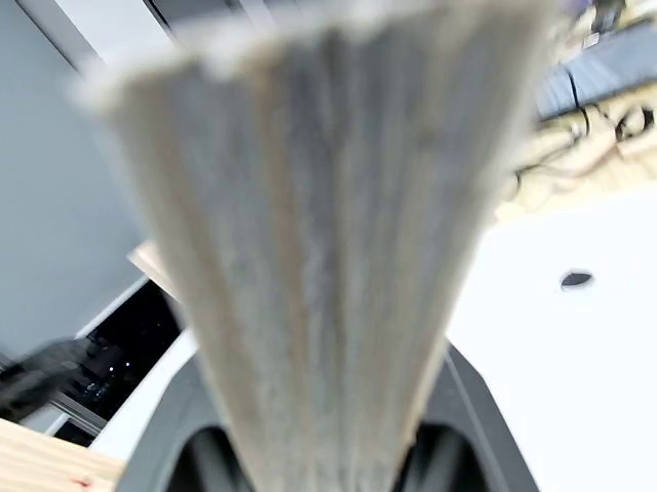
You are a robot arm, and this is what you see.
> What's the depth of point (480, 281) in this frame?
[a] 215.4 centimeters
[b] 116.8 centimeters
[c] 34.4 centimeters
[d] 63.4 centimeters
c
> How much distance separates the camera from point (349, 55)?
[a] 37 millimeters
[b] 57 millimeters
a
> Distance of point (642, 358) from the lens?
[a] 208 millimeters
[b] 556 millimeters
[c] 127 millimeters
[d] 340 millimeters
a
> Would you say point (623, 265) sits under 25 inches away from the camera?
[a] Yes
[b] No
a
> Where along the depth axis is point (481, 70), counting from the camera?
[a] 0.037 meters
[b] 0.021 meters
a
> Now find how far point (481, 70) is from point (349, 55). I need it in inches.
0.6 inches
